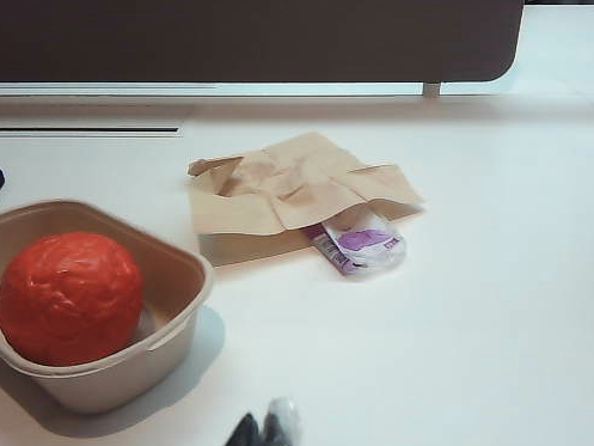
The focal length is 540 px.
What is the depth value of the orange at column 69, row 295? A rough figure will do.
The range from the camera to the orange at column 69, row 295 is 28 cm.
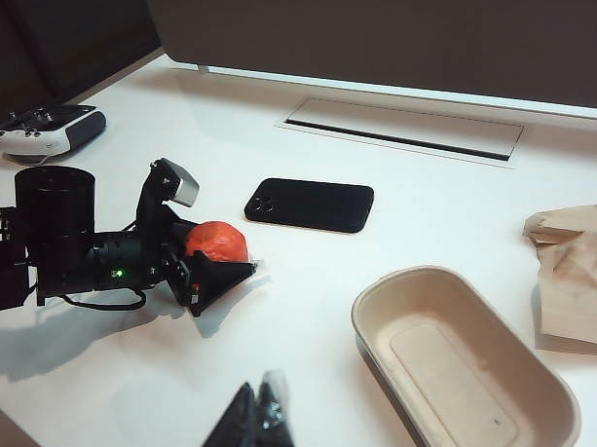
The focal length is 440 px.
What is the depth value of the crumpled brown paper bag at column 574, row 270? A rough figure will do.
The range from the camera to the crumpled brown paper bag at column 574, row 270 is 43 cm.
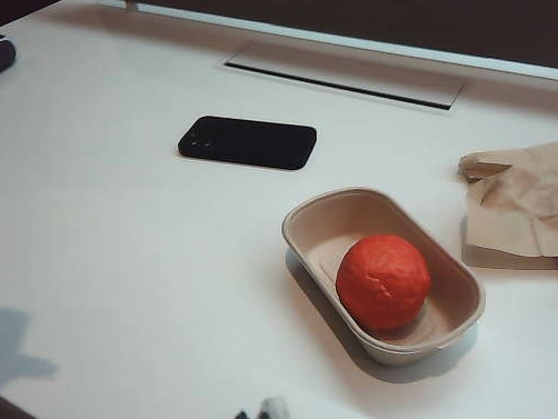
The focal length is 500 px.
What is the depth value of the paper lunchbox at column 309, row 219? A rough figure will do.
The range from the camera to the paper lunchbox at column 309, row 219 is 48 cm.
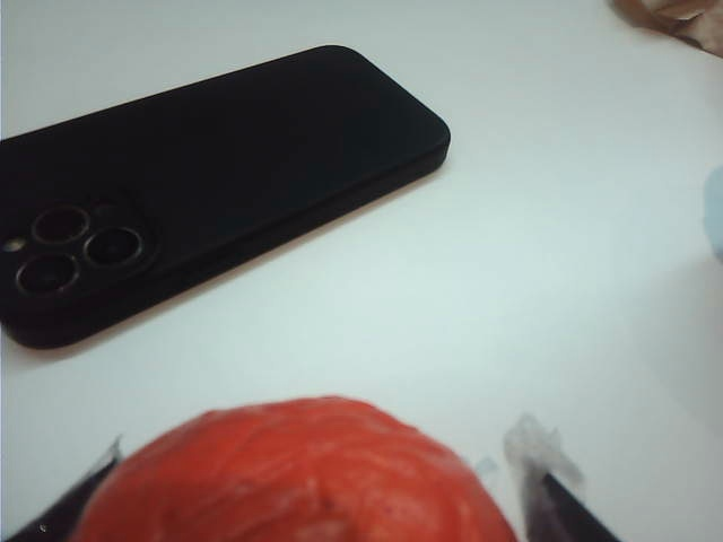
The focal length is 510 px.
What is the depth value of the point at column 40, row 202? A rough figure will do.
The range from the camera to the point at column 40, row 202 is 15 cm.
